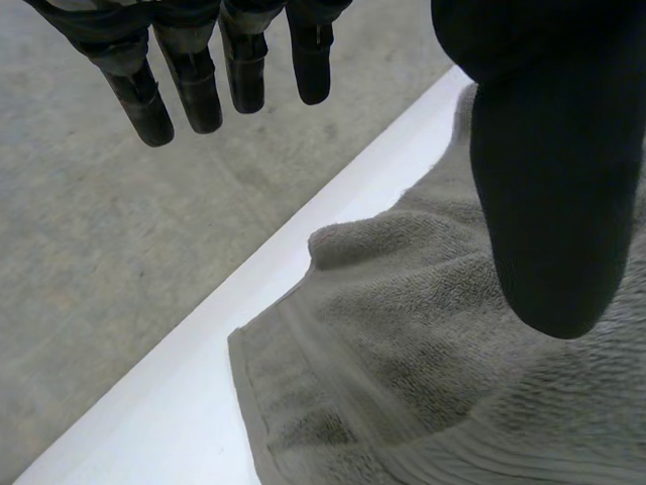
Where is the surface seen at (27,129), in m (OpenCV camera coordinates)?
(-0.408, -0.160, 0.540)

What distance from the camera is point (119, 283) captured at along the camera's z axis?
604 millimetres

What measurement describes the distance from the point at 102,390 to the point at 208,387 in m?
0.296

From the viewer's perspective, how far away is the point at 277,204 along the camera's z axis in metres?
0.710

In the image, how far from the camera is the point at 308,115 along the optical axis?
726 mm

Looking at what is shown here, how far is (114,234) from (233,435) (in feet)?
1.330

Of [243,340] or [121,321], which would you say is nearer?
[243,340]

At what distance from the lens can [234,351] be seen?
1.323 ft

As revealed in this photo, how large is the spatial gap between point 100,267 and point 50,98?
9.71 inches

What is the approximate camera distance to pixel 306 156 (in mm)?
729

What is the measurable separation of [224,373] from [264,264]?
0.221 m

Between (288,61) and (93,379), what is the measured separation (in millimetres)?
612

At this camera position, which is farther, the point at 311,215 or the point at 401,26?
the point at 401,26

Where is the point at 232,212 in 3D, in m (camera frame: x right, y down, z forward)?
(-0.155, -0.057, 0.675)

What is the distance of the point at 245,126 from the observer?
676mm

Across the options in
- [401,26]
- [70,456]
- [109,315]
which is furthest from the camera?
[401,26]

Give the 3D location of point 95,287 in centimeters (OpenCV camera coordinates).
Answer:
(-34.2, 6.2, 58.9)

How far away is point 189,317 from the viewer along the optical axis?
2.090 ft

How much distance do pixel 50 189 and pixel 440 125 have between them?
58.1 centimetres

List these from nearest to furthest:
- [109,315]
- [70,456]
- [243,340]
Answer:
[243,340] → [70,456] → [109,315]

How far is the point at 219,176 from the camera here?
26.06 inches

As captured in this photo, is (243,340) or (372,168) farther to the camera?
(372,168)

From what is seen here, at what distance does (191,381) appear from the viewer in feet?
1.477
